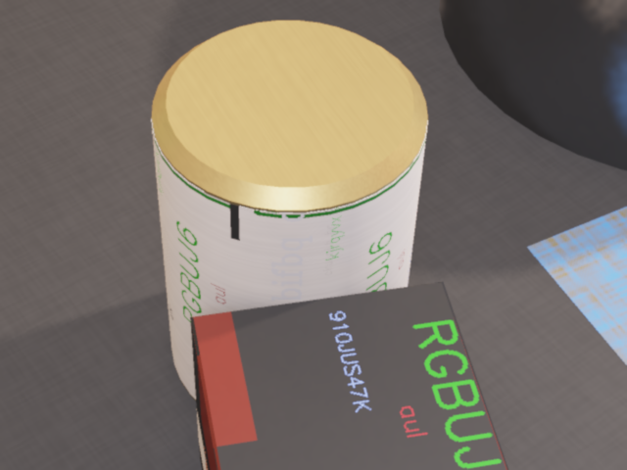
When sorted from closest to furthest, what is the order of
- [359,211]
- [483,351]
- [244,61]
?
1. [359,211]
2. [244,61]
3. [483,351]

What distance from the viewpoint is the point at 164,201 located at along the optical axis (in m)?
0.357

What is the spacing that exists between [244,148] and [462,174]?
0.550 feet

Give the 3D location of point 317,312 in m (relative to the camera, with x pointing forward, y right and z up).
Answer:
(0.351, 0.001, -0.021)

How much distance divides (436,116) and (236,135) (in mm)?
183

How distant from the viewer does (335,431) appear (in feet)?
1.069

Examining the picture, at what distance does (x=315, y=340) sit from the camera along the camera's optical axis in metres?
0.345

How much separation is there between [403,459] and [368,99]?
96mm

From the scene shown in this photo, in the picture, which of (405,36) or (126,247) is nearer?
(126,247)

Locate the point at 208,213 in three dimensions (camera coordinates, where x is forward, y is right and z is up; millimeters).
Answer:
(338, -27, 5)

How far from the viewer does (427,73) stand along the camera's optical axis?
0.525 m

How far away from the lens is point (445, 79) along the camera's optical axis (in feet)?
1.715

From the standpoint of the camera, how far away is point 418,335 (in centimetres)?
34.7

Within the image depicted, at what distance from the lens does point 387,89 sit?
0.353 metres

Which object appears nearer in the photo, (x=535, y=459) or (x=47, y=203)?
(x=535, y=459)

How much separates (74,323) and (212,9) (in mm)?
171

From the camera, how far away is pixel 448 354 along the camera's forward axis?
1.124 ft

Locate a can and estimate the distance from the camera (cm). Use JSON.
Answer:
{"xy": [283, 171], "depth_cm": 33.1}
